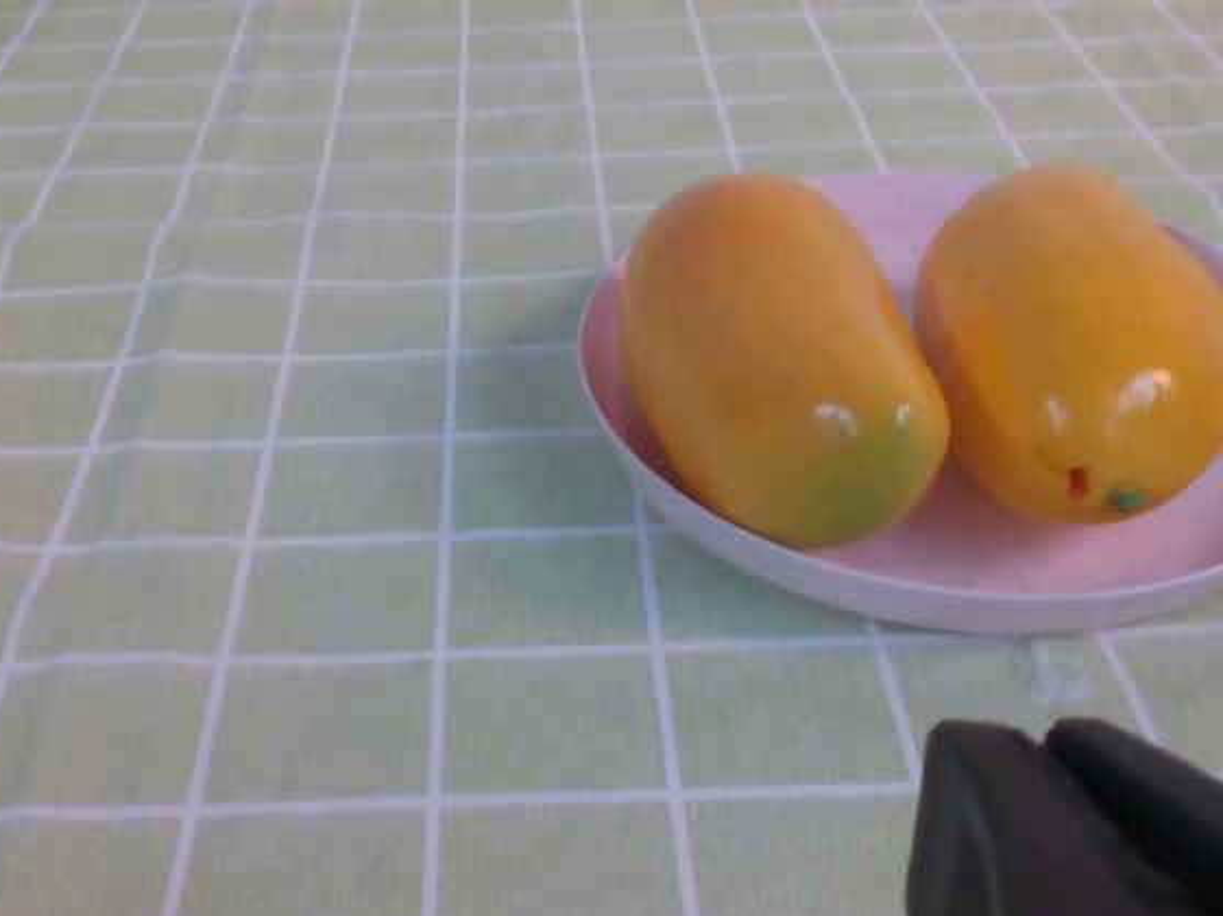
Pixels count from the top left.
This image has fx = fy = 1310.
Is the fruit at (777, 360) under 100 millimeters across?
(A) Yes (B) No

(A) Yes

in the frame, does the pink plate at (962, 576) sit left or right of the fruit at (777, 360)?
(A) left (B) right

(B) right

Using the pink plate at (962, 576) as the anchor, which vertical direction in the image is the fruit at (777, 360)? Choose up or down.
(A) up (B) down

(A) up

